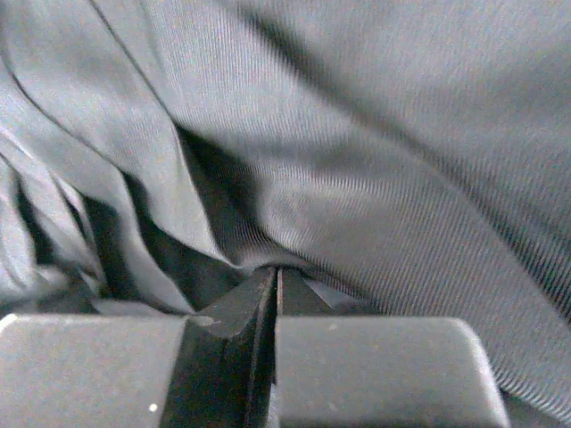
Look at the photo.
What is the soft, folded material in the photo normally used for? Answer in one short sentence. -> Material like this is normally used for making clothes.
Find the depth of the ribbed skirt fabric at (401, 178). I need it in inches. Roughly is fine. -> 4 inches
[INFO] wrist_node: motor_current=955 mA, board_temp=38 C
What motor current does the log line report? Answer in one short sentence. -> The log line reports a motor current of 955 mA.
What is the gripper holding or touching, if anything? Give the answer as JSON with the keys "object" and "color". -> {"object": "fabric", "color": "grey"}
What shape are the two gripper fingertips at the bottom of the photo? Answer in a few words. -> Blocky, with rounded corners
